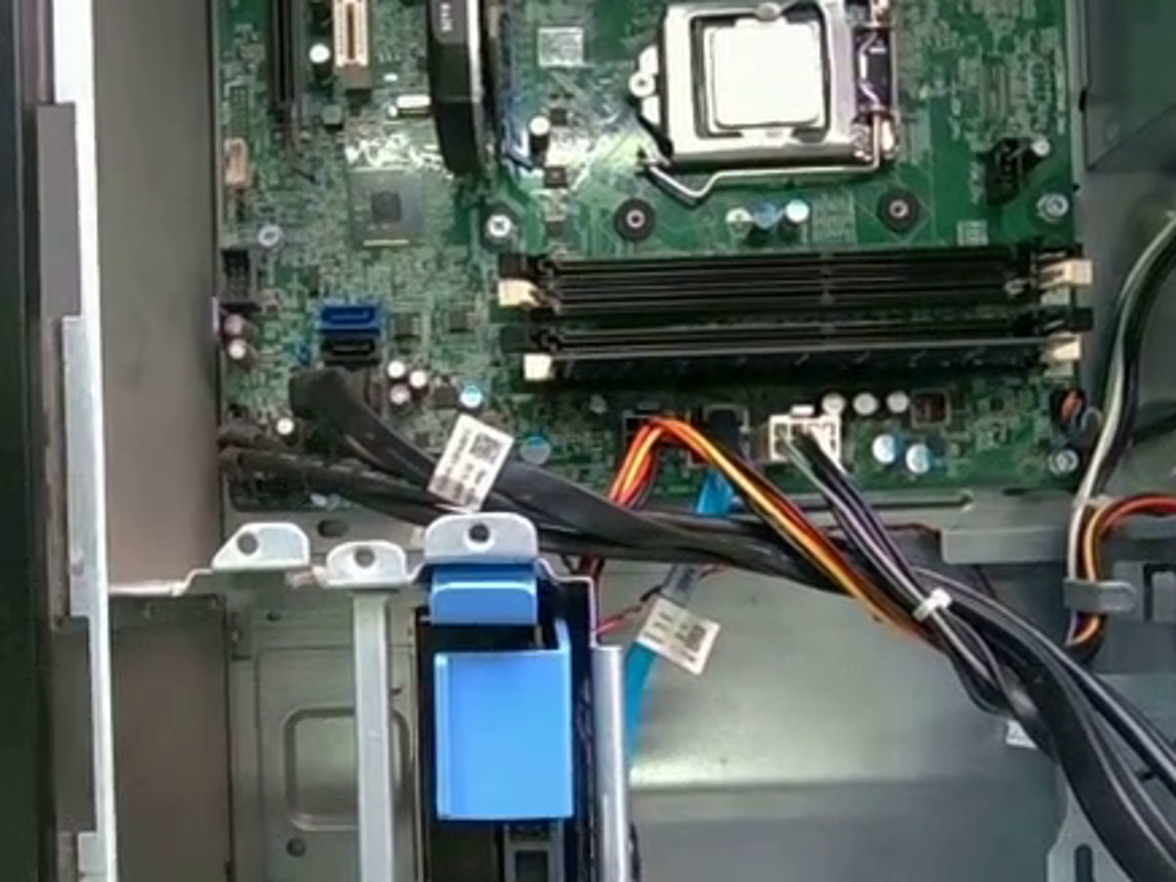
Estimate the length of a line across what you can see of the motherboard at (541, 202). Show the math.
Actual span: about 24.3 cm
Edges: (222, 202), (1074, 202)
Span in pixels = 1074 - 222 = 852 px
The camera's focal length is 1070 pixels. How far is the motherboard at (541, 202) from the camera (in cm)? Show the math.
Depth = focal length * actual span / span in pixels = 1070 * 24.3 / 852 = 30.5 cm
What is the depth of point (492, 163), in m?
0.289
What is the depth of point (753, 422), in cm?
29.6
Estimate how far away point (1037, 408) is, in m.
0.301
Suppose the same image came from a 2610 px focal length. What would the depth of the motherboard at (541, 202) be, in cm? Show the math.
Depth = focal length * actual span / span in pixels = 2610 * 24.3 / 852 = 74.4 cm
